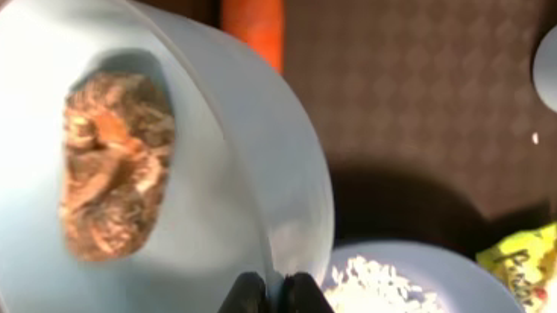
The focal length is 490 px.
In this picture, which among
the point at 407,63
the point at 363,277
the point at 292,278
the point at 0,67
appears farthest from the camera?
the point at 363,277

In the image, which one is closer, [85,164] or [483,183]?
[85,164]

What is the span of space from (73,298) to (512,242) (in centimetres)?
25.1

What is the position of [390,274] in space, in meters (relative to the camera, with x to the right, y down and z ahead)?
(0.067, 0.070, 0.301)

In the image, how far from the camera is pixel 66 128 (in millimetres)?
149

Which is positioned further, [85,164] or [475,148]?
[475,148]

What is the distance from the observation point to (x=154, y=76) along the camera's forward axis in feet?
0.47

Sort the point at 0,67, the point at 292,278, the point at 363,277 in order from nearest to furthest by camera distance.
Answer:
the point at 292,278, the point at 0,67, the point at 363,277

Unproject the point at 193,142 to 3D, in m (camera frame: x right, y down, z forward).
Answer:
(-0.025, -0.004, 0.147)

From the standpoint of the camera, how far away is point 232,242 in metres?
0.14

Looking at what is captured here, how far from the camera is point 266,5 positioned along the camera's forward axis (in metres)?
0.23

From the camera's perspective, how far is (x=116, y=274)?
15.6 cm

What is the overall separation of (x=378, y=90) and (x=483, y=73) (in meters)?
0.06

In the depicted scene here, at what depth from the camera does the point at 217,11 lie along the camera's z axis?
0.829ft

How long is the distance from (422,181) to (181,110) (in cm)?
18.7

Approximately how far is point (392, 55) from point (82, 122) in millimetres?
181

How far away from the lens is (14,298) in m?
0.14

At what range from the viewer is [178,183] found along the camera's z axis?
0.501 ft

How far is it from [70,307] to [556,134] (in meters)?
0.28

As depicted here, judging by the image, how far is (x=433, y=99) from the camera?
0.28 m

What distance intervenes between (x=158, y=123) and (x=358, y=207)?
0.17 m

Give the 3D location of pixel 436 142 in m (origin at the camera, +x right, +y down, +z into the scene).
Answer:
(0.092, -0.009, 0.288)

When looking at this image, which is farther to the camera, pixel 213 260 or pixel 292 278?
pixel 213 260
